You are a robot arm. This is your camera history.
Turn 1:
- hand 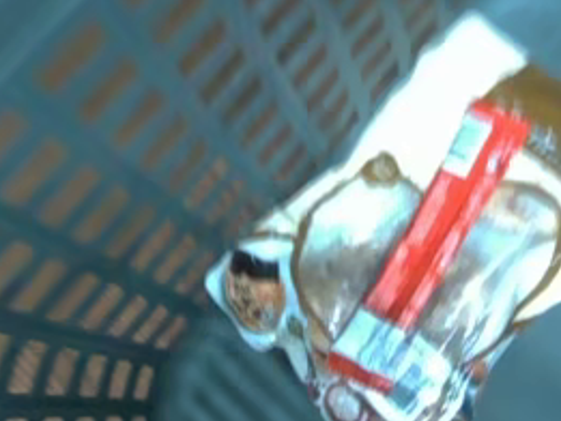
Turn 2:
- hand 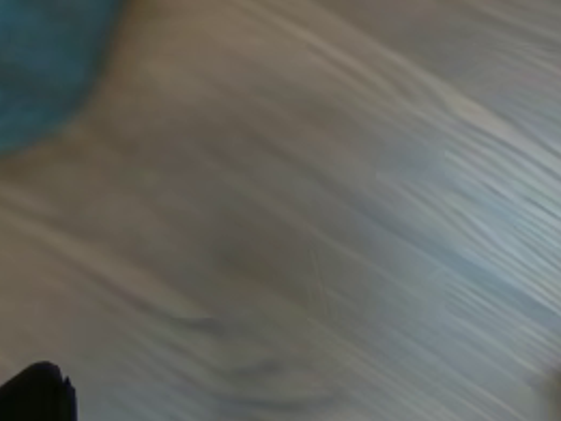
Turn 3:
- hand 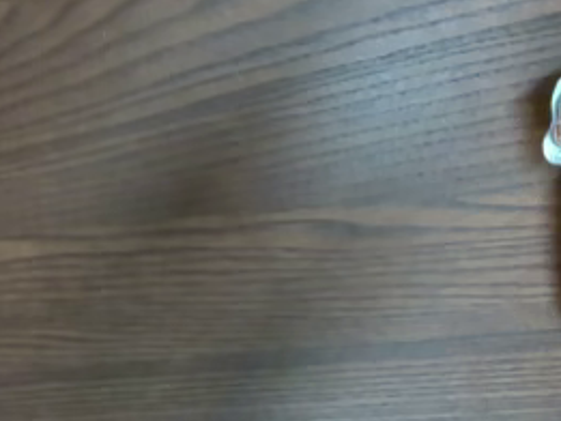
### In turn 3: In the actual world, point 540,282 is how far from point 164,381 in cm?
20.5 centimeters

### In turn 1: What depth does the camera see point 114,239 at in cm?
29.4 centimeters

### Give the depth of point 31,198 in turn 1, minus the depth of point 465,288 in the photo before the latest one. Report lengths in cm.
-10.0 centimeters

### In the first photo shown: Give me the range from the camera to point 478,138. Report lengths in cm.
36.6 centimeters

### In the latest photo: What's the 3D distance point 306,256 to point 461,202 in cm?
8.6 centimeters

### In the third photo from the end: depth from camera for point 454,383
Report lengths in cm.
33.8 centimeters

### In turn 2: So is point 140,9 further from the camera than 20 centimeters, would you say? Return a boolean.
true

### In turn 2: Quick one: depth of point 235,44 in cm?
36.1 centimeters

